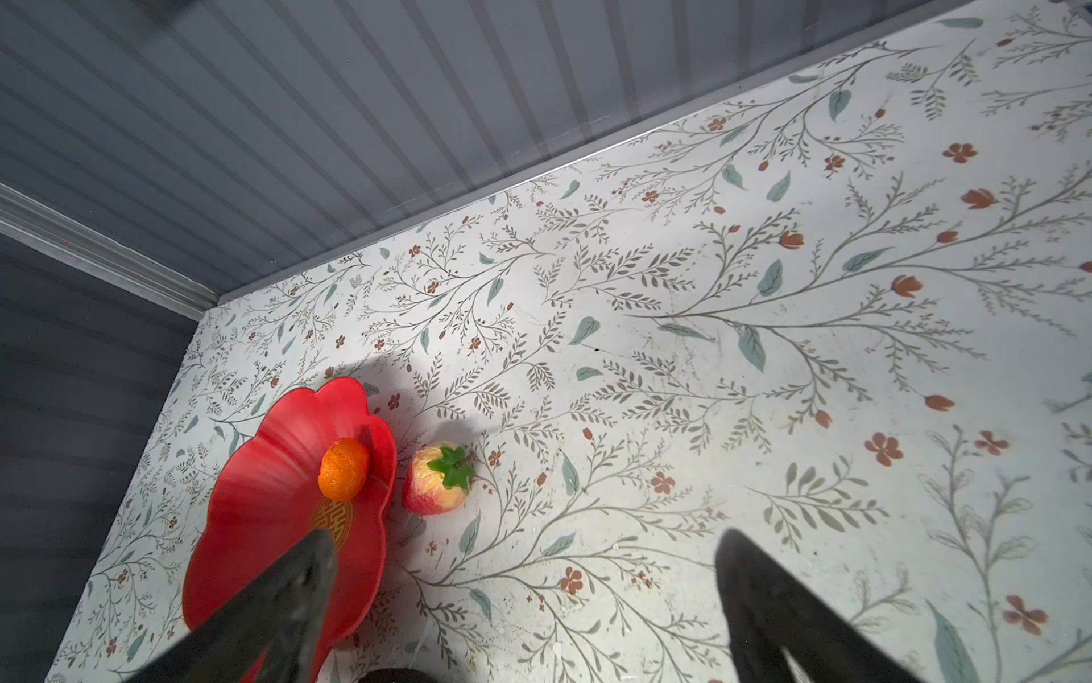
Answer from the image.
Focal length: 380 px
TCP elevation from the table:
20.1 cm
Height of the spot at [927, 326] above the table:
0.0 cm
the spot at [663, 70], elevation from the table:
2.4 cm
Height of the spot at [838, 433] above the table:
0.0 cm
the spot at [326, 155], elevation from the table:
10.5 cm
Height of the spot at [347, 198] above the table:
4.3 cm
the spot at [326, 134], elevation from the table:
12.5 cm
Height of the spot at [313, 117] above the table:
14.6 cm
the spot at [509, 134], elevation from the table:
3.0 cm
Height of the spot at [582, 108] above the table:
2.2 cm
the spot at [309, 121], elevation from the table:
14.5 cm
